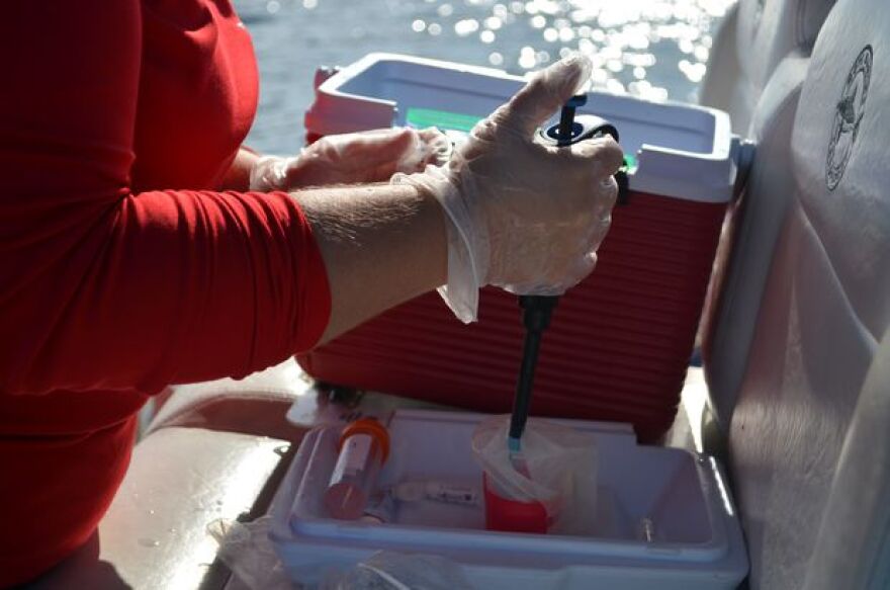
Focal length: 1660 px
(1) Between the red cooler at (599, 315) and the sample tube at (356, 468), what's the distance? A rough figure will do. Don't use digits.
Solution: one foot
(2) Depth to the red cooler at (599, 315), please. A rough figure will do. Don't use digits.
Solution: five feet
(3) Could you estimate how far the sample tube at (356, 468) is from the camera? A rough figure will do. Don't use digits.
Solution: five feet
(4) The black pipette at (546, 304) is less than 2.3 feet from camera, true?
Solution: nope
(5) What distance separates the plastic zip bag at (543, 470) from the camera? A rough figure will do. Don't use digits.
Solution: five feet
